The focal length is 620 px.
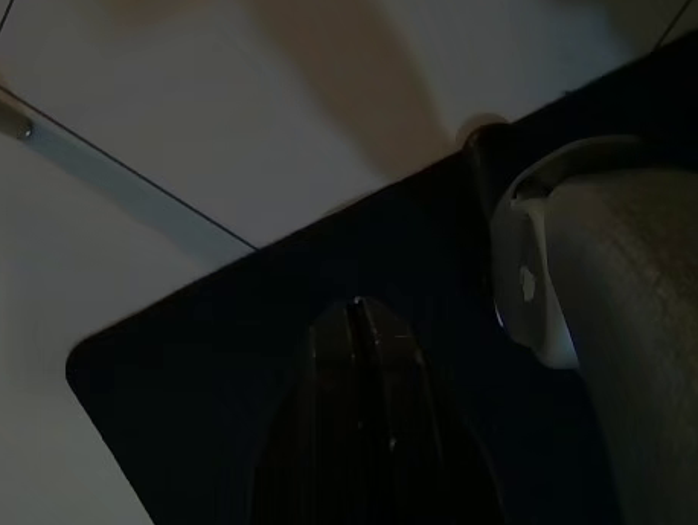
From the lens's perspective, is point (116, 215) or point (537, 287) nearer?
point (537, 287)

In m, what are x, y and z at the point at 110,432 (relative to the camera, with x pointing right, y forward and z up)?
(-0.257, 0.662, -0.183)

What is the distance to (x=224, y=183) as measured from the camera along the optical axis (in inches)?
23.95

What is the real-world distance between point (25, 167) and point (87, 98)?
9.9cm

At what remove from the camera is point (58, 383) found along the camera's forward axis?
0.66 metres

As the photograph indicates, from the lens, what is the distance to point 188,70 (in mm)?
587

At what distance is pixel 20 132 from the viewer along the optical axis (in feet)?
1.94

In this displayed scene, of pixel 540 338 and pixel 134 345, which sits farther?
pixel 134 345

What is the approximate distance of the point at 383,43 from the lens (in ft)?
1.87

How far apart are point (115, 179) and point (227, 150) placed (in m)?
0.12

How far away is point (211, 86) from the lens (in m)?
0.59

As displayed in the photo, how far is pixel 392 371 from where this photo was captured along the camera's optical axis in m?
0.08

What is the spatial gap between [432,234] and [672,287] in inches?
18.78

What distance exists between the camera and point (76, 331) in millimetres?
648

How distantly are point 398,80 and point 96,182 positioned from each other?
1.036 ft

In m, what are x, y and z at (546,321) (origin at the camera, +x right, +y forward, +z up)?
(0.086, 0.277, -0.025)

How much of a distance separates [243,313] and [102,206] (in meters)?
0.18

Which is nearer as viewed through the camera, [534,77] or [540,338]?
[540,338]

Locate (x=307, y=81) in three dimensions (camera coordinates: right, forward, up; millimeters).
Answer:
(-40, 583, 171)

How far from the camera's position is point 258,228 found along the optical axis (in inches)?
24.20

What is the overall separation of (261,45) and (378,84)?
11.7 centimetres
